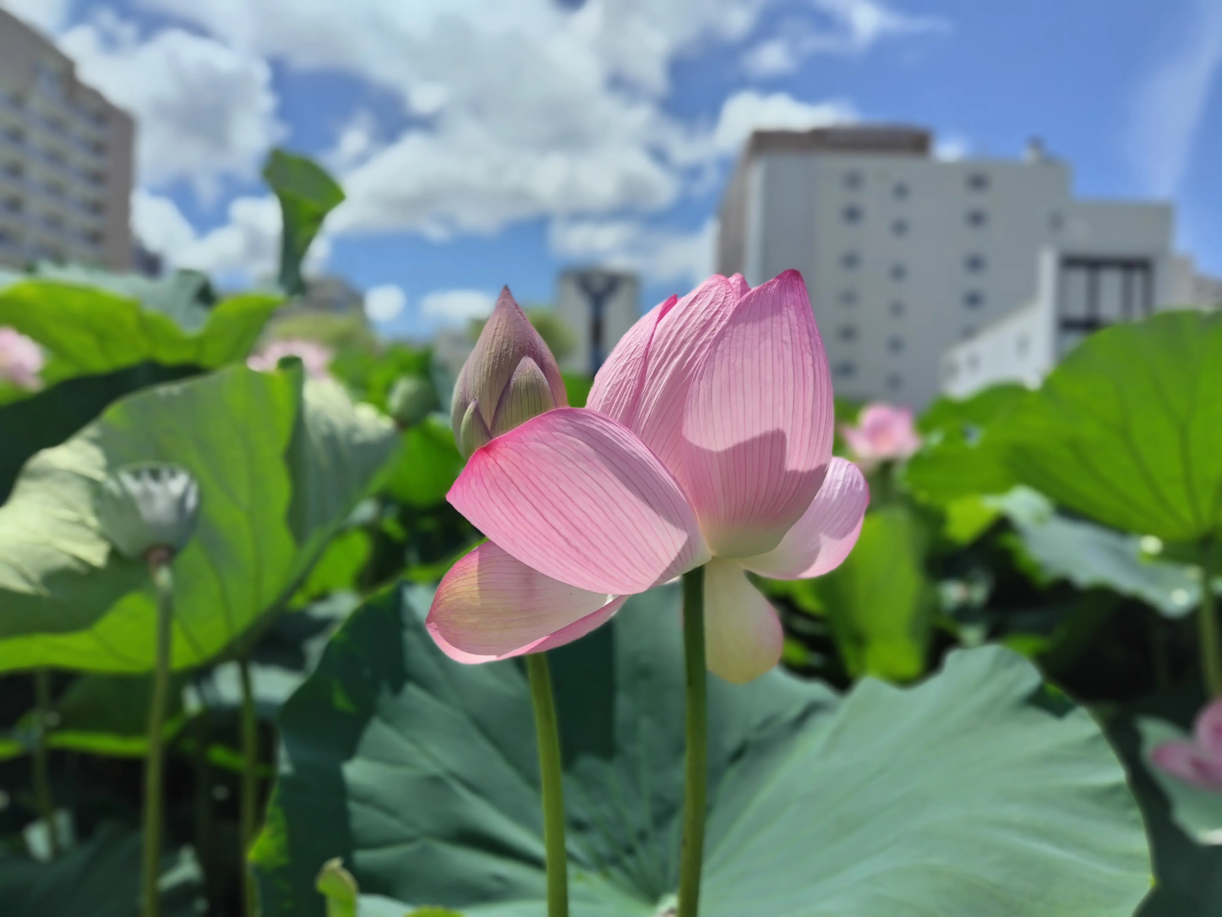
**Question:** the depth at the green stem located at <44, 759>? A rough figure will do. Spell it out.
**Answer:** one hundred one centimetres

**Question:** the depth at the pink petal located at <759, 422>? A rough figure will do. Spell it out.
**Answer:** forty-seven centimetres

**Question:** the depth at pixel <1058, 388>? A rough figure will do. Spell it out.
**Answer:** one hundred thirteen centimetres

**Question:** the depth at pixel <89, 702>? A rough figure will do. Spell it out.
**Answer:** one hundred centimetres

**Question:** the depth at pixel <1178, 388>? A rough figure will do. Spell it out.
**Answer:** one hundred eight centimetres

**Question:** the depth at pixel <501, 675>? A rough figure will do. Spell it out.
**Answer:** seventy-six centimetres

